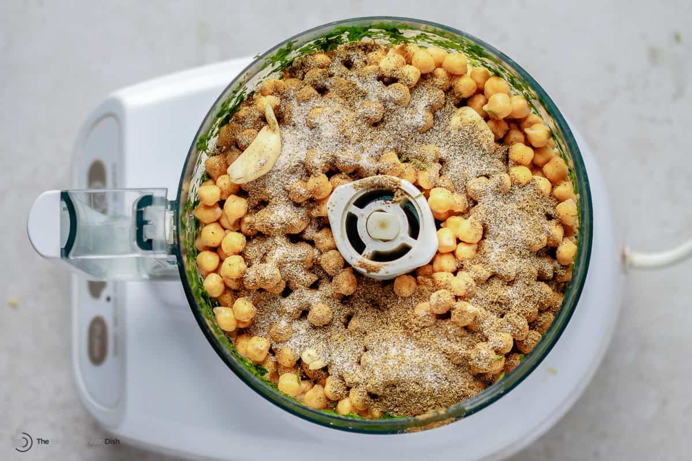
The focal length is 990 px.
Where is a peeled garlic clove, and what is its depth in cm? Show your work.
Pixel: (258, 152)
Edges: (239, 183), (277, 121)
Apparent span = √((277 − 239)² + (183 − 121)²) = 73 px
Actual span ≈ 3.3 cm
Distance = focal length × actual span ÷ apparent span = 990 × 3.3 ÷ 73 = 44.8 cm
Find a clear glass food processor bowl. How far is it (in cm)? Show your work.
Pixel: (394, 37)
Edges: (279, 404), (456, 30)
Apparent span = √((456 − 279)² + (404 − 30)²) = 414 px
Actual span ≈ 19.2 cm
Distance = focal length × actual span ÷ apparent span = 990 × 19.2 ÷ 414 = 45.9 cm
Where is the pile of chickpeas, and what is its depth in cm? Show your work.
Pixel: (437, 193)
Edges: (215, 312), (548, 130)
Apparent span = √((548 − 215)² + (312 − 130)²) = 379 px
Actual span ≈ 17.4 cm
Distance = focal length × actual span ÷ apparent span = 990 × 17.4 ÷ 379 = 45.5 cm
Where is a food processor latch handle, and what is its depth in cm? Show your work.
Pixel: (107, 233)
Edges: (27, 222), (173, 241)
Apparent span = √((173 − 27)² + (241 − 222)²) = 147 px
Actual span ≈ 7.0 cm
Distance = focal length × actual span ÷ apparent span = 990 × 7.0 ÷ 147 = 47.1 cm
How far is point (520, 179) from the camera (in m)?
0.453
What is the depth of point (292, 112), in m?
0.461
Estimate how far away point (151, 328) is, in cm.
53.6
